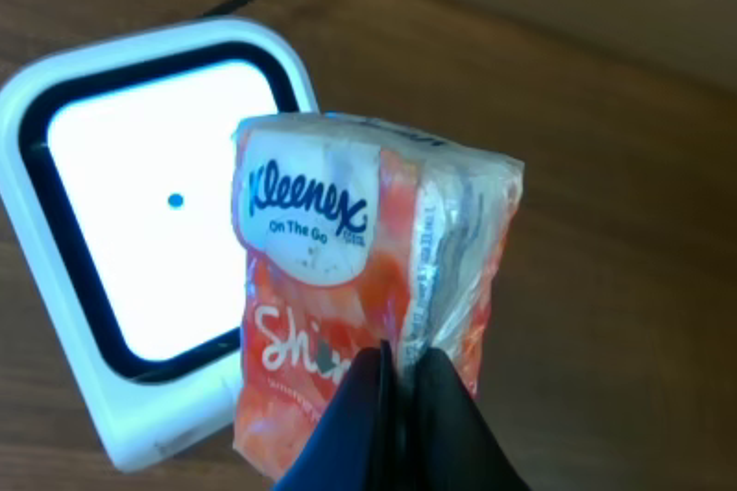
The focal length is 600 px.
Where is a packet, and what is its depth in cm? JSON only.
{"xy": [375, 205], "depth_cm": 9.1}
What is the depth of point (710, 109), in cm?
38.5
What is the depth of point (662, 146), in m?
0.36
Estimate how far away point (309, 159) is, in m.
0.10
